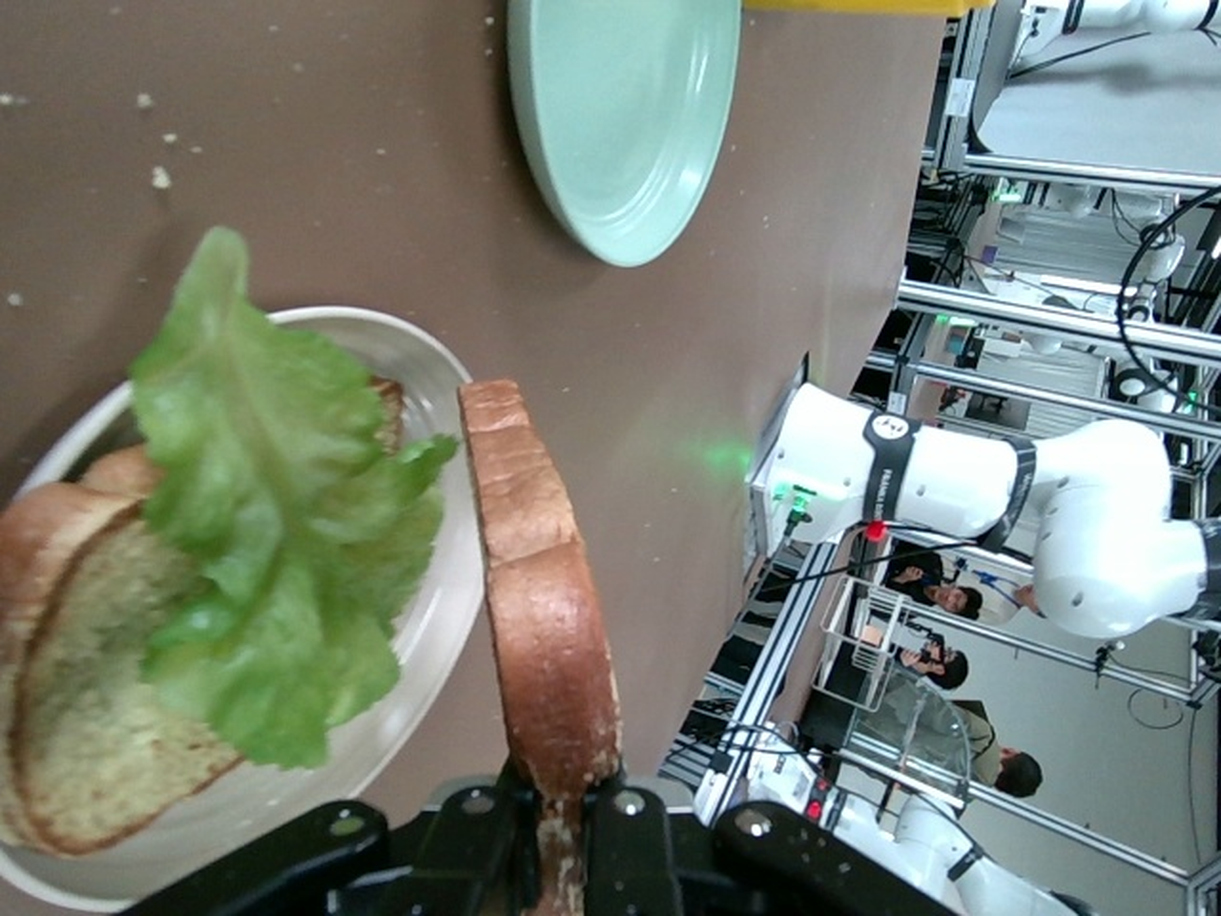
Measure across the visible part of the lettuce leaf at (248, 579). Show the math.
Physical size ≈ 10.6 cm
Edge pixels: (209, 721), (316, 333)
Size in the image = √((316 − 209)² + (721 − 333)²) = 402 px
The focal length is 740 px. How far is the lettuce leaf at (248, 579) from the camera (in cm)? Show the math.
Depth = focal length × physical size ÷ size in the image = 740 × 10.6 ÷ 402 = 19.5 cm
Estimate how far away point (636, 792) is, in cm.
12.1
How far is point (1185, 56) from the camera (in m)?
1.897
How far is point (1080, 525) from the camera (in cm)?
69.9
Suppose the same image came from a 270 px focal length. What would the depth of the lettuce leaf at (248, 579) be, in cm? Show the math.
Depth = focal length × physical size ÷ size in the image = 270 × 10.6 ÷ 402 = 7.1 cm
